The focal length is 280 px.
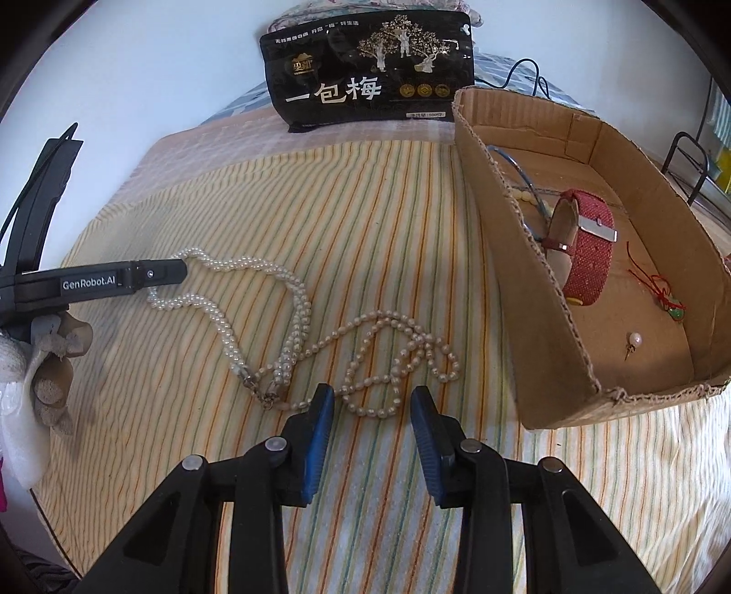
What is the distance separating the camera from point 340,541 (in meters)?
0.094

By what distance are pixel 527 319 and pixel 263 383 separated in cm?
12.4

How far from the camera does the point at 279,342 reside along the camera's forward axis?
14.4 cm

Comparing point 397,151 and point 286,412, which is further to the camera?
point 397,151

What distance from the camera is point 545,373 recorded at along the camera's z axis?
82 mm

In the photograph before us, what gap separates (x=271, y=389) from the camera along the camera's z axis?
0.125 m

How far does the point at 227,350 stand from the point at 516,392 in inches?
5.86

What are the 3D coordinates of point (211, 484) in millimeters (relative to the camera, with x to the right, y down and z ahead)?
(-43, 45, 58)

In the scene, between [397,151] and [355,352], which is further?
[397,151]

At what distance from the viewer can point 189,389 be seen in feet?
0.448

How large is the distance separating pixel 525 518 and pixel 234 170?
0.345 metres

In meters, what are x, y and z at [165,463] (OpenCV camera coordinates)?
(-0.119, 0.084, 0.116)

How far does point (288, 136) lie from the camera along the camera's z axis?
284 mm

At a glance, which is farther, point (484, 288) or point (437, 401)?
point (484, 288)

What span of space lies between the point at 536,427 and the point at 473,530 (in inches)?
2.81

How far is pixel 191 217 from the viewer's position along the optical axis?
22.0 cm

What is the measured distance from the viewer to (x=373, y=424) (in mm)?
119

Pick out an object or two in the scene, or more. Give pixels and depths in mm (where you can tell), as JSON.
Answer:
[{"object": "cardboard box", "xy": [512, 229], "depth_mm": 97}, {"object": "pearl earring", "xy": [634, 341]}, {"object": "red-cord charm", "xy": [667, 297]}, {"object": "black snack bag", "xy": [366, 69]}, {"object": "thinner pearl strand", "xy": [402, 347]}, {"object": "red watch", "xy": [590, 247], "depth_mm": 83}]
